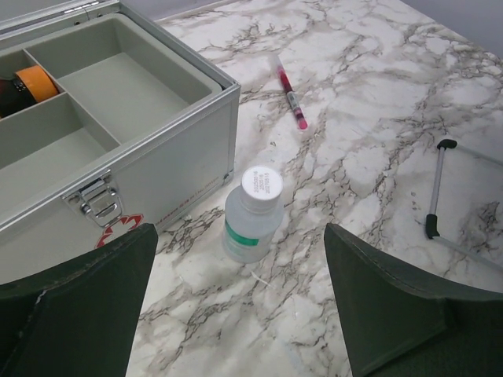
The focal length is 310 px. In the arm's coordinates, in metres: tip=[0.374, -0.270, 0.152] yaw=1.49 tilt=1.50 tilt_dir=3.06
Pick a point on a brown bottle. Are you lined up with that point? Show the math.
Brown bottle: at (30, 86)
Going straight down, the gripper lands at: (229, 307)
Gap right in the picture ≈ -0.150 m
Gap up in the picture ≈ 0.112 m
Picture right, in the arm's axes = (cos(yaw), sin(yaw)) = (cos(1.49), sin(1.49)) = (0.081, 0.997)
Picture up, in the arm's axes = (-sin(yaw), cos(yaw)) = (-0.997, 0.081)
Move = gap right × picture right + gap up × picture up = -0.150 × (0.081, 0.997) + 0.112 × (-0.997, 0.081) = (-0.124, -0.140) m
Target = tip + move = (0.374, -0.270) + (-0.124, -0.140) = (0.250, -0.410) m
Length of the move = √((-0.124)² + (-0.140)²) = 0.187 m
Lined up (within 0.02 m)? 0.187 ≥ 0.02, so no
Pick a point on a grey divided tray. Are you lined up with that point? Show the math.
Grey divided tray: at (122, 84)
Going straight down, the gripper lands at: (229, 307)
Gap right in the picture ≈ -0.106 m
Gap up in the picture ≈ 0.165 m
Picture right, in the arm's axes = (cos(yaw), sin(yaw)) = (cos(1.49), sin(1.49)) = (0.081, 0.997)
Picture up, in the arm's axes = (-sin(yaw), cos(yaw)) = (-0.997, 0.081)
Move = gap right × picture right + gap up × picture up = -0.106 × (0.081, 0.997) + 0.165 × (-0.997, 0.081) = (-0.173, -0.092) m
Target = tip + move = (0.374, -0.270) + (-0.173, -0.092) = (0.201, -0.362) m
Length of the move = √((-0.173)² + (-0.092)²) = 0.196 m
Lined up (within 0.02 m)? 0.196 ≥ 0.02, so no
